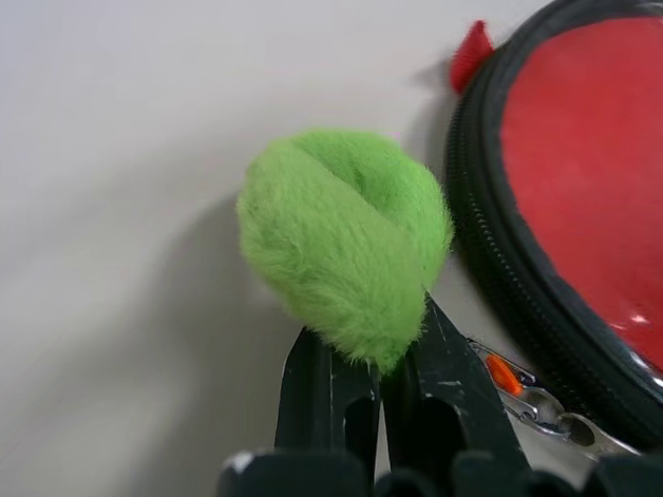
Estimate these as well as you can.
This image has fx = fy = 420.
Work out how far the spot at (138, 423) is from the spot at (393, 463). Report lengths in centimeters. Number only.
6.5

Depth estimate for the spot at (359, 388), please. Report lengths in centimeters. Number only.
6.0

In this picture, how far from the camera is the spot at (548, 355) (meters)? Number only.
0.102

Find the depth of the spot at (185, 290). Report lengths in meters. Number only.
0.114

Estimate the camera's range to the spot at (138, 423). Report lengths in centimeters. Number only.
9.9

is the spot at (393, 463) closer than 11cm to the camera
yes

